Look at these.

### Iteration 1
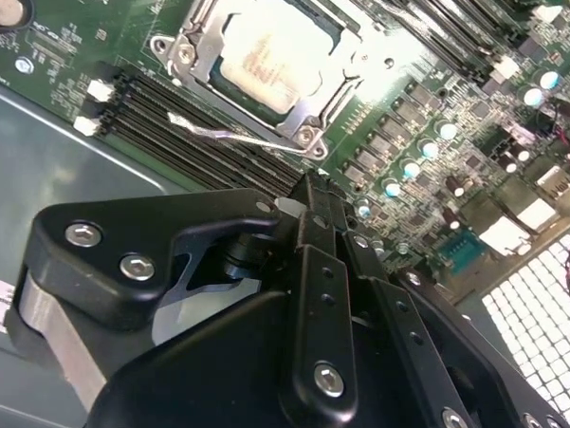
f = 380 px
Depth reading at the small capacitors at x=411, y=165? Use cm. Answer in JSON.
{"answer_cm": 19.8}
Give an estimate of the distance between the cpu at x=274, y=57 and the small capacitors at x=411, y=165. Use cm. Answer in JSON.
{"answer_cm": 8.9}
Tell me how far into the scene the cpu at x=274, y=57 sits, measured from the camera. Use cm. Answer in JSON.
{"answer_cm": 17.3}

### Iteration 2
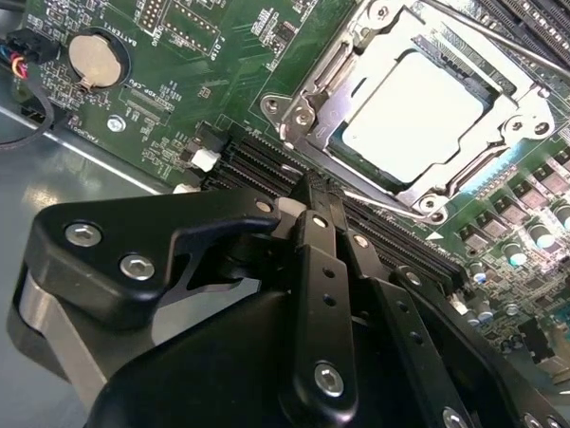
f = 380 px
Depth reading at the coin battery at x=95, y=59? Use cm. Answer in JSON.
{"answer_cm": 14.4}
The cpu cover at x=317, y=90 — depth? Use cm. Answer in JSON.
{"answer_cm": 14.3}
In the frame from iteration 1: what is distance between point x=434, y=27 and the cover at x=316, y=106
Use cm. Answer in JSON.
{"answer_cm": 6.4}
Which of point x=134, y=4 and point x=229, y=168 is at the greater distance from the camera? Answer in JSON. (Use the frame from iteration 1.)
{"answer": "point x=229, y=168"}
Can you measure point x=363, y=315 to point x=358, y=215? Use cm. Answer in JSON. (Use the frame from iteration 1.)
{"answer_cm": 13.2}
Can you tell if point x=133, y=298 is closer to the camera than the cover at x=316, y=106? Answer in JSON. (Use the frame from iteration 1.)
{"answer": true}
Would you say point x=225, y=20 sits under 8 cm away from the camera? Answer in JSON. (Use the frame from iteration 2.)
{"answer": false}
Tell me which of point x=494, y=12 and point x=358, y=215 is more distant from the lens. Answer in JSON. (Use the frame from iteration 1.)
{"answer": "point x=358, y=215"}
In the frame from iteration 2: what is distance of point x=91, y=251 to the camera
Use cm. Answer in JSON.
{"answer_cm": 6.9}
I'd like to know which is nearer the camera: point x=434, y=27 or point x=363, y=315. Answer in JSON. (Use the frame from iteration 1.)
{"answer": "point x=363, y=315"}
